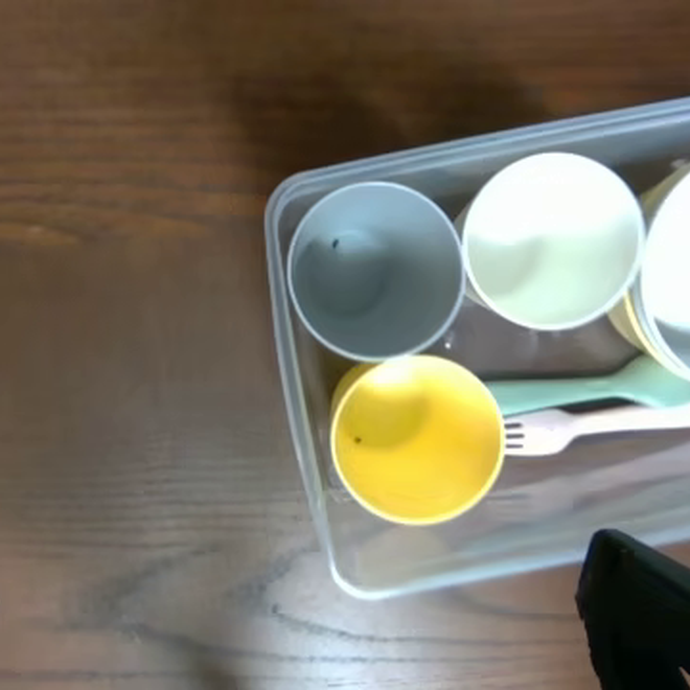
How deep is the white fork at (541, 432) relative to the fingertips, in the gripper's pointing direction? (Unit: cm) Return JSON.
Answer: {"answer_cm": 23.2}
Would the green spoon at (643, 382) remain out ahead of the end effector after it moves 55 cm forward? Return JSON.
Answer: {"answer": false}
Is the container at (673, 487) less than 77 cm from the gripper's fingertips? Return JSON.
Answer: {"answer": true}
